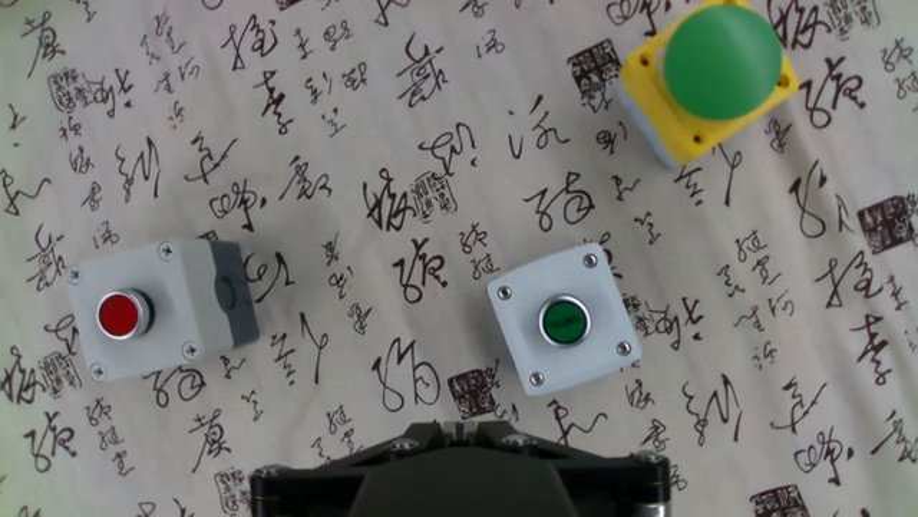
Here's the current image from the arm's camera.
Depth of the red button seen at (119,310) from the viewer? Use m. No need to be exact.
0.37 m
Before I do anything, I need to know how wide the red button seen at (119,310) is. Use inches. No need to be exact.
1 in
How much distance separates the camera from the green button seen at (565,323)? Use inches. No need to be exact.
14 in
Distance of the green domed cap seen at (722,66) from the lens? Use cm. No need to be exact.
34 cm
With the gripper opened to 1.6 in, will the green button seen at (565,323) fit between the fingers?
yes
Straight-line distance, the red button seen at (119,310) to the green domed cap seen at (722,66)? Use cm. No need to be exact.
35 cm
